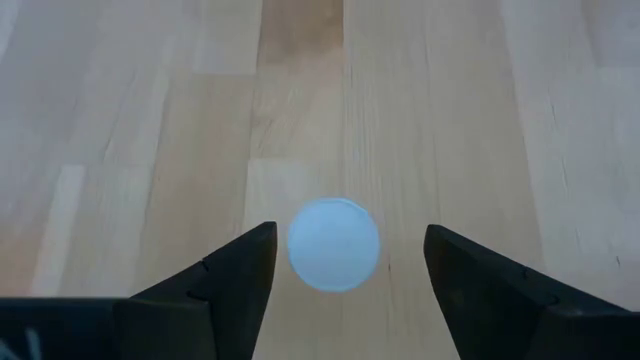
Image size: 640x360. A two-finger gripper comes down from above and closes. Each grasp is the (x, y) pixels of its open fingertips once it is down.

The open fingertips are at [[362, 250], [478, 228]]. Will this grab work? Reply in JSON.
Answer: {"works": false, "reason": "finger_hits_object"}

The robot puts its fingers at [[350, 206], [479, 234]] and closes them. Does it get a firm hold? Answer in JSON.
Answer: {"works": false, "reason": "finger_hits_object"}

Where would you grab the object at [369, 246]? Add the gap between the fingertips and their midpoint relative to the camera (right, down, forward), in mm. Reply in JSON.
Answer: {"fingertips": [[265, 237], [395, 270]], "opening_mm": 48, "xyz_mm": [3, 26, 117]}

